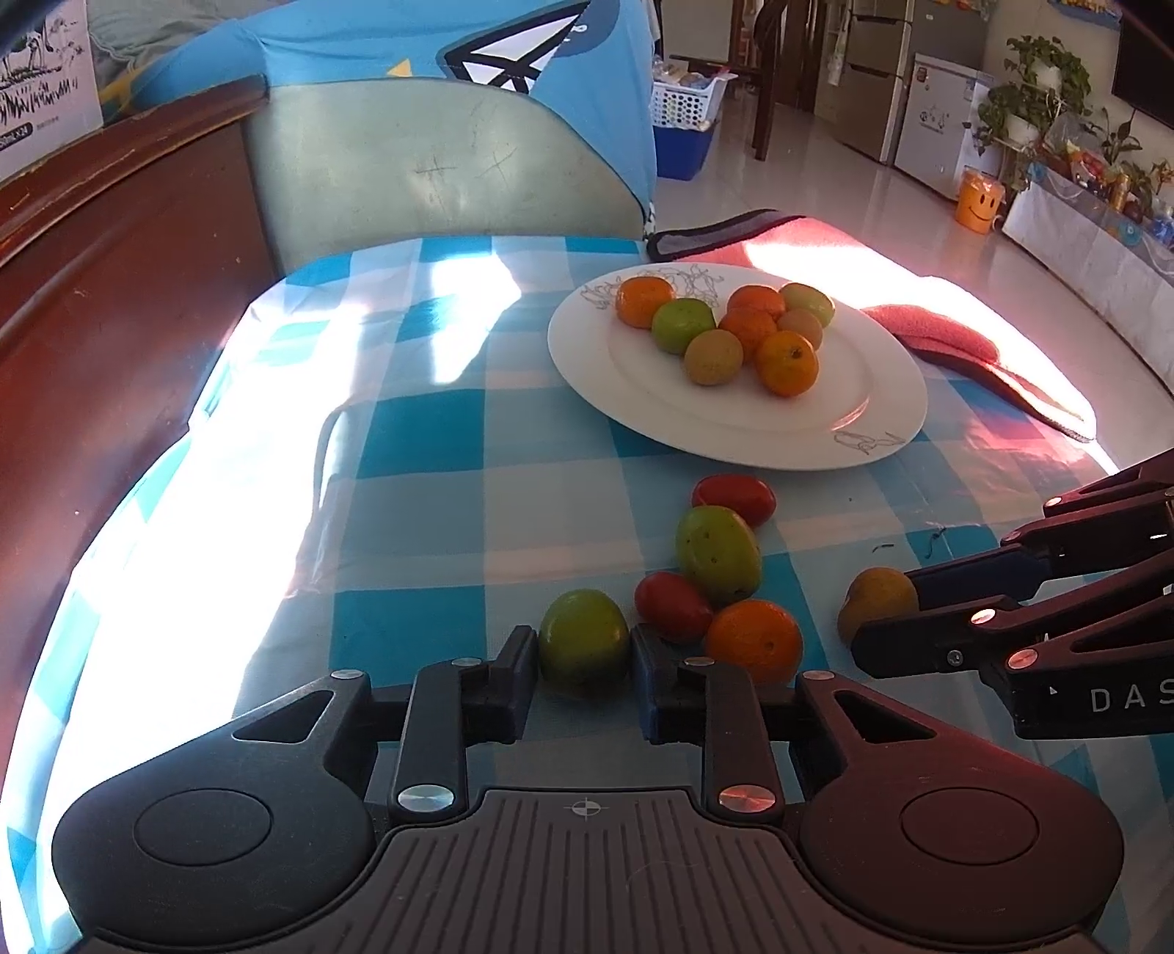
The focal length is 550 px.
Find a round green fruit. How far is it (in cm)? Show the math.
Location: (585, 641)
Edges: (583, 588), (586, 695)
Apparent size = sqrt((586 - 583)^2 + (695 - 588)^2) = 107 px
Real size ≈ 3.0 cm
Distance from the camera = focal length * real size / apparent size = 550 * 3.0 / 107 = 15.4 cm
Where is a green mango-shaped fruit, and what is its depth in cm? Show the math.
Location: (717, 553)
Edges: (682, 516), (754, 590)
Apparent size = sqrt((754 - 682)^2 + (590 - 516)^2) = 103 px
Real size ≈ 3.5 cm
Distance from the camera = focal length * real size / apparent size = 550 * 3.5 / 103 = 18.7 cm
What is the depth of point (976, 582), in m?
0.147
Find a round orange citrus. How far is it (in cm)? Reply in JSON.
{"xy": [753, 641], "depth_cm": 15.1}
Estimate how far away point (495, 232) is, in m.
0.396
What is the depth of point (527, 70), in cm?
29.7
